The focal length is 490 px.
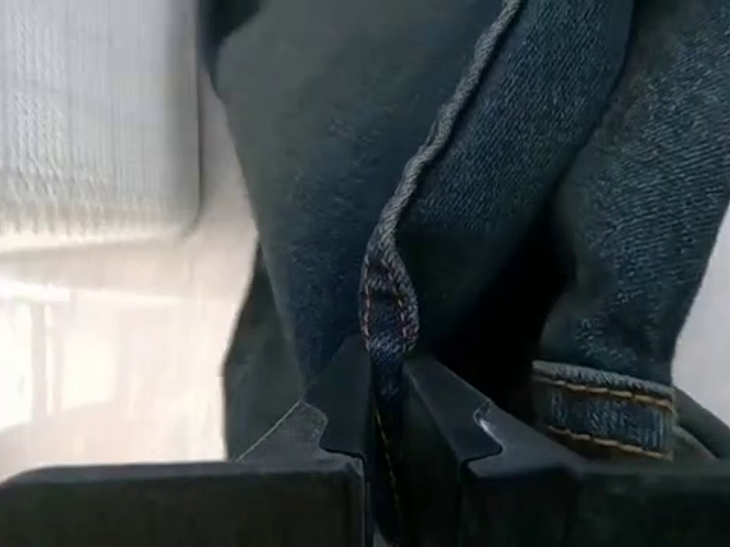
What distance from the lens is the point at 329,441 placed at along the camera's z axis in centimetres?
6.2

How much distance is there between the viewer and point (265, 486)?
0.035m

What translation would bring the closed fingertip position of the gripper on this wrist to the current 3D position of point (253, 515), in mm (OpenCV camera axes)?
(-12, -2, -74)

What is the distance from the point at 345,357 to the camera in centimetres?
9.4

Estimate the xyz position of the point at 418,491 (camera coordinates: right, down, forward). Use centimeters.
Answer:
(0.8, 3.5, 7.8)

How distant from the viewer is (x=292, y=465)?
0.036m

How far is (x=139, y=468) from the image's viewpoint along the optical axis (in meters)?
0.035

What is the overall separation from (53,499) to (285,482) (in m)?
0.017

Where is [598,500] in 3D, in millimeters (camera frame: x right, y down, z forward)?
(17, 17, 37)

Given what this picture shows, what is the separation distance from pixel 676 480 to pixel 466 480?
26mm

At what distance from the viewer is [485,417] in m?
0.070

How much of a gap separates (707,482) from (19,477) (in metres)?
0.050

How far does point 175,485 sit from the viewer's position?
34 millimetres

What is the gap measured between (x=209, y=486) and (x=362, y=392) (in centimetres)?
4.5

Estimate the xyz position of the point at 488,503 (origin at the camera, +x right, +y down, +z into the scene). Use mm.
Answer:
(13, 24, 52)

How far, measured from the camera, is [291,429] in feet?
0.215

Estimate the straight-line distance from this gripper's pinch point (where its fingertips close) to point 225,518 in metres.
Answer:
0.075

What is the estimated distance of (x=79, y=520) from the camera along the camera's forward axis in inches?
1.38

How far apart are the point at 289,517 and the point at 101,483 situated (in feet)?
0.046
